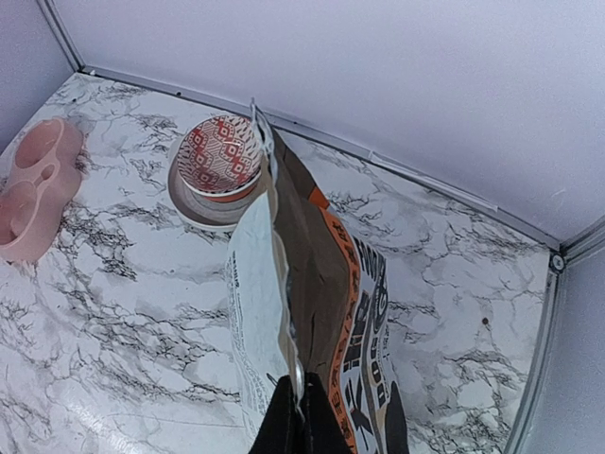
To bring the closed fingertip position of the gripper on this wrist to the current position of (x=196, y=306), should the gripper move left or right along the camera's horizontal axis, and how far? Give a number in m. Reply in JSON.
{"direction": "left", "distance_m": 0.127}

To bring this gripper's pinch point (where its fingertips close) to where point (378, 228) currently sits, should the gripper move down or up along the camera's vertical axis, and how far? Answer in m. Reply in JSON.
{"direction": "up", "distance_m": 0.046}

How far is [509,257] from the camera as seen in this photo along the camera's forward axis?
0.418 m

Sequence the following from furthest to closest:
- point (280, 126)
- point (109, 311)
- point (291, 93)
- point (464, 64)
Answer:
point (280, 126) > point (291, 93) > point (109, 311) > point (464, 64)

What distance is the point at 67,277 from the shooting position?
16.26 inches

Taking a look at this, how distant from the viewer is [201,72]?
0.540 meters

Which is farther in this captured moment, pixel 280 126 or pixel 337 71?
pixel 280 126

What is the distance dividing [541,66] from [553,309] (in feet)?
1.180

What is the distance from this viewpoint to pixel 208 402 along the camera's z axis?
0.343 m

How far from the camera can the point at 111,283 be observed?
410 millimetres

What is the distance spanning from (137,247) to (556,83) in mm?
583

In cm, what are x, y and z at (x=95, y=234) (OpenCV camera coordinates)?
(-31.0, 1.5, 44.5)

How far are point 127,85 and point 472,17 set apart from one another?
0.656 metres

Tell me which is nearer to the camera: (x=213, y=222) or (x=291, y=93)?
(x=213, y=222)

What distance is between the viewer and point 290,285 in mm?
80

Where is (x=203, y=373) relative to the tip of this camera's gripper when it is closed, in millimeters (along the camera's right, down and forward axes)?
(-112, 129, 266)

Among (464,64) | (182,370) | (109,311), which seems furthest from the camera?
(109,311)

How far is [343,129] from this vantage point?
1.675ft

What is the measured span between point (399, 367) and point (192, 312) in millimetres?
269

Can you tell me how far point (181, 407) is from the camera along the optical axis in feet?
1.112

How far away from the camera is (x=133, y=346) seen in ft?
1.218

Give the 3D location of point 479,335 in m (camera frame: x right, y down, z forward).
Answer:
(0.248, 0.148, 0.371)

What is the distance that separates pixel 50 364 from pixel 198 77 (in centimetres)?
55.1

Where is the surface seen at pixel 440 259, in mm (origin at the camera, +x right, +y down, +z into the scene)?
(202, 49, 421)

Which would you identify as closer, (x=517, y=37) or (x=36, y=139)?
(x=517, y=37)

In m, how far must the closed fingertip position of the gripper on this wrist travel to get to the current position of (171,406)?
0.336

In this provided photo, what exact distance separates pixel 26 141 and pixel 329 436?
72.7 centimetres
